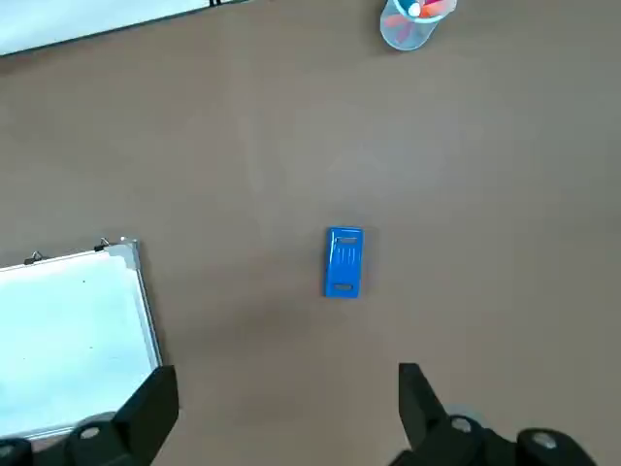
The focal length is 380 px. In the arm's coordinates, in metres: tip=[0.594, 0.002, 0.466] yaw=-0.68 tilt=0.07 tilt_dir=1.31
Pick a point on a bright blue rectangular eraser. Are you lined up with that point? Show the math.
Bright blue rectangular eraser: at (345, 240)
Where the gripper would land: (315, 252)
Offset right in the picture ≈ 0.047 m
Offset up in the picture ≈ 0.023 m
Picture right, in the arm's axes = (cos(yaw), sin(yaw)) = (cos(-0.68), sin(-0.68)) = (0.778, -0.629)
Picture up, in the arm's axes = (-sin(yaw), cos(yaw)) = (0.629, 0.778)
Move = offset right × picture right + offset up × picture up = 0.047 × (0.778, -0.629) + 0.023 × (0.629, 0.778) = (0.051, -0.012) m
New position = tip + move = (0.594, 0.002) + (0.051, -0.012) = (0.645, -0.010) m
Distance to move = √(0.051² + (-0.012)²) = 0.052 m
Lined up (within 0.02 m)? 0.052 ≥ 0.02, so no
